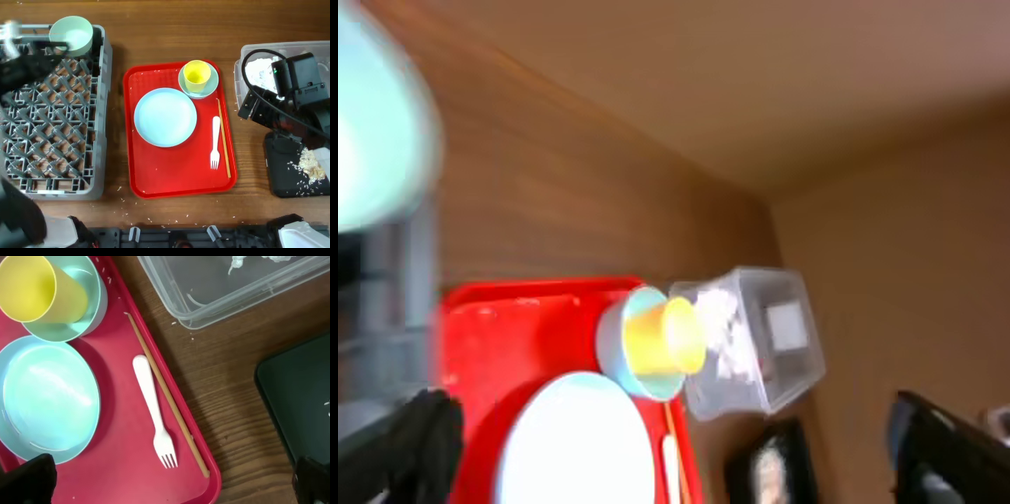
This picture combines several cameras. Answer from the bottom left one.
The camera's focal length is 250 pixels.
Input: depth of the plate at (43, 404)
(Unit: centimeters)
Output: 37.4cm
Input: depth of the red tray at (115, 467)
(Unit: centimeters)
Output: 36.1cm
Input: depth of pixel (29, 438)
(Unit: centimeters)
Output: 38.1cm
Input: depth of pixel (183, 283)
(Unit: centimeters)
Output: 31.4cm
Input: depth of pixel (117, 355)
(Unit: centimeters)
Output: 34.3cm
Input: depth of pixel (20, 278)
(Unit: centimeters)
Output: 27.2cm
